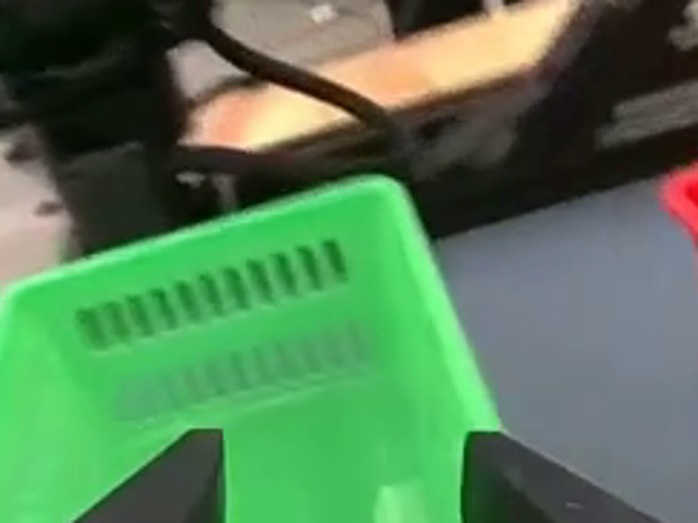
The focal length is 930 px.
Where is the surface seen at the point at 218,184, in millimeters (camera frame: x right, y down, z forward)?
(-46, -27, 323)

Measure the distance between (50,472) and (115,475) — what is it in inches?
1.29

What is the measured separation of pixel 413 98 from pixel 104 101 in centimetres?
15.4

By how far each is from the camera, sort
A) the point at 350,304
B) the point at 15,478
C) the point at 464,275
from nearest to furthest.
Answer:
the point at 15,478 < the point at 350,304 < the point at 464,275

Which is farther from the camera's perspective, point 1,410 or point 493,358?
point 493,358

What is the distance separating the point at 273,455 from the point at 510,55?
0.785 feet

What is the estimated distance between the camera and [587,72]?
0.302 m

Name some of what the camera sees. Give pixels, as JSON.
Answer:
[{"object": "bright green perforated plastic basket", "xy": [244, 512]}]

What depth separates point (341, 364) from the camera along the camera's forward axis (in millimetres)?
267

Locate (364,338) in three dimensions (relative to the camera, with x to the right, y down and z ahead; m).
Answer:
(0.004, 0.022, 0.265)

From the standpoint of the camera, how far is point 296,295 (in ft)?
0.840

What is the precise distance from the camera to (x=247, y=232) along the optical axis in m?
0.245

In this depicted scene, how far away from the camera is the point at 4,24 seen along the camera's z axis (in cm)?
26.1

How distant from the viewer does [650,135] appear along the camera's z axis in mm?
324

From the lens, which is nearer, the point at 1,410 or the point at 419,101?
the point at 1,410

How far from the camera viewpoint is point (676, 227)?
0.307 meters

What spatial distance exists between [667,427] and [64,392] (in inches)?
6.31

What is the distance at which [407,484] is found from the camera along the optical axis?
0.235m
